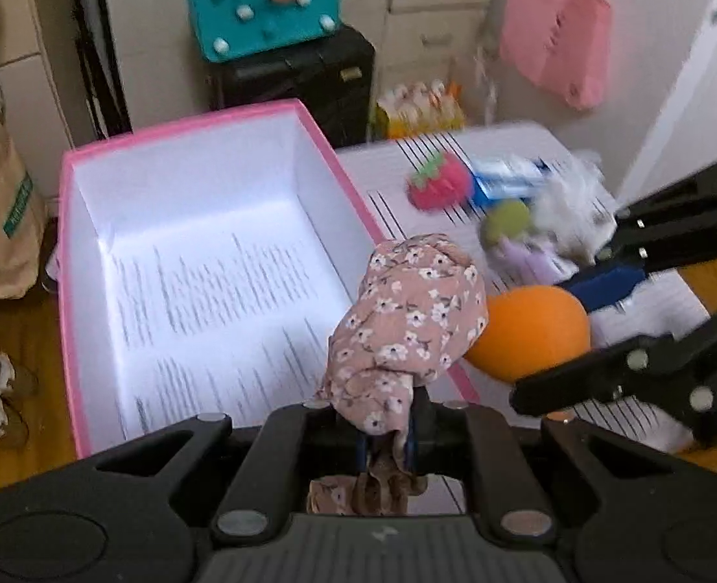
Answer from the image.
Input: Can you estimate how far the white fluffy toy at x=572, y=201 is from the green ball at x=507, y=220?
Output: 2.6 inches.
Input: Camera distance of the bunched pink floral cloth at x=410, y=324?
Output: 4.9 inches.
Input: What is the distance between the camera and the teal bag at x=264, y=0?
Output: 31.0 inches.
